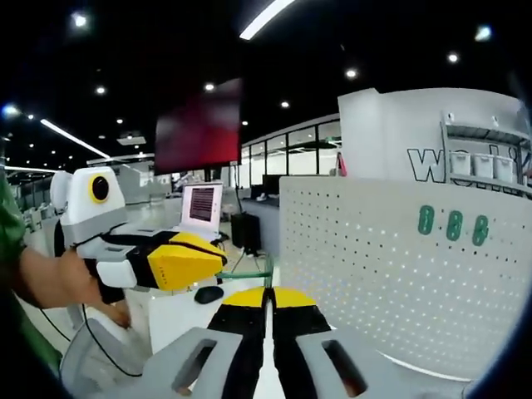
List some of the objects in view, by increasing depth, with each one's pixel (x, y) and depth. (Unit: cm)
- black computer mouse: [205, 295], 47.0 cm
- large display screen: [203, 133], 63.8 cm
- white laptop: [201, 202], 82.2 cm
- black monitor: [271, 182], 300.9 cm
- black monitor: [257, 190], 301.9 cm

